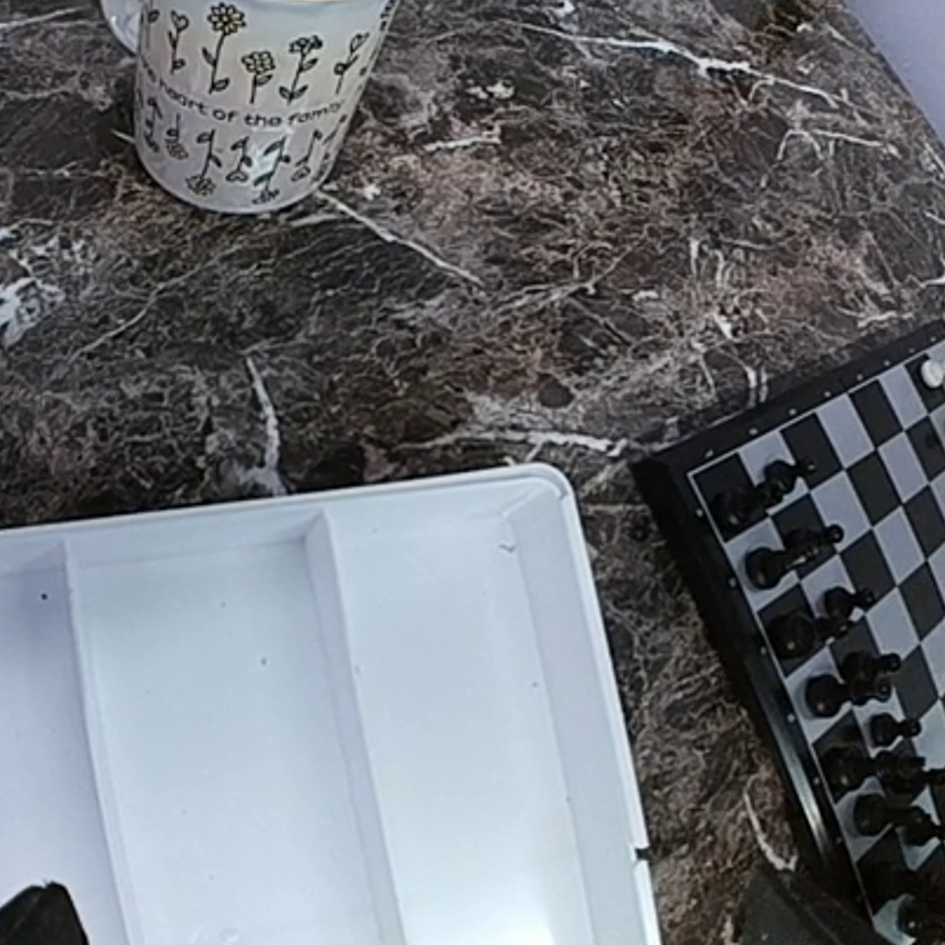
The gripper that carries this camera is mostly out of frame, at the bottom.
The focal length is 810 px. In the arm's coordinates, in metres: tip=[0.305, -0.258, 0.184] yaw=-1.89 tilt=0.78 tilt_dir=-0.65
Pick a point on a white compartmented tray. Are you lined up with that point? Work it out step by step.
White compartmented tray: pixel (306, 741)
Going straight down, the gripper lands at: (251, 830)
Offset right in the picture ≈ 0.018 m
Offset up in the picture ≈ 0.029 m
Picture right, in the arm's axes = (cos(yaw), sin(yaw)) = (cos(-1.89), sin(-1.89)) = (-0.314, -0.949)
Picture up, in the arm's axes = (-sin(yaw), cos(yaw)) = (0.949, -0.314)
Move = offset right × picture right + offset up × picture up = 0.018 × (-0.314, -0.949) + 0.029 × (0.949, -0.314) = (0.022, -0.026) m
New position = tip + move = (0.305, -0.258) + (0.022, -0.026) = (0.327, -0.284) m
Length of the move = √(0.022² + (-0.026)²) = 0.034 m
Lined up (within 0.02 m)? 0.034 ≥ 0.02, so no
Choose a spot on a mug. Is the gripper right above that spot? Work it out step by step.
Mug: pixel (255, 36)
Going straight down, the gripper lands at: (251, 830)
Offset right in the picture ≈ -0.024 m
Offset up in the picture ≈ 0.225 m
Picture right, in the arm's axes = (cos(yaw), sin(yaw)) = (cos(-1.89), sin(-1.89)) = (-0.314, -0.949)
Picture up, in the arm's axes = (-sin(yaw), cos(yaw)) = (0.949, -0.314)
Move = offset right × picture right + offset up × picture up = -0.024 × (-0.314, -0.949) + 0.225 × (0.949, -0.314) = (0.221, -0.048) m
New position = tip + move = (0.305, -0.258) + (0.221, -0.048) = (0.526, -0.306) m
Length of the move = √(0.221² + (-0.048)²) = 0.226 m
Lined up (within 0.02 m)? 0.226 ≥ 0.02, so no
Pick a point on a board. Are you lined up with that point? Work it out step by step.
Board: pixel (917, 541)
Going straight down, the gripper lands at: (251, 830)
Offset right in the picture ≈ 0.323 m
Offset up in the picture ≈ 0.111 m
Picture right, in the arm's axes = (cos(yaw), sin(yaw)) = (cos(-1.89), sin(-1.89)) = (-0.314, -0.949)
Picture up, in the arm's axes = (-sin(yaw), cos(yaw)) = (0.949, -0.314)
Move = offset right × picture right + offset up × picture up = 0.323 × (-0.314, -0.949) + 0.111 × (0.949, -0.314) = (0.004, -0.341) m
New position = tip + move = (0.305, -0.258) + (0.004, -0.341) = (0.309, -0.599) m
Length of the move = √(0.004² + (-0.341)²) = 0.341 m
Lined up (within 0.02 m)? 0.341 ≥ 0.02, so no
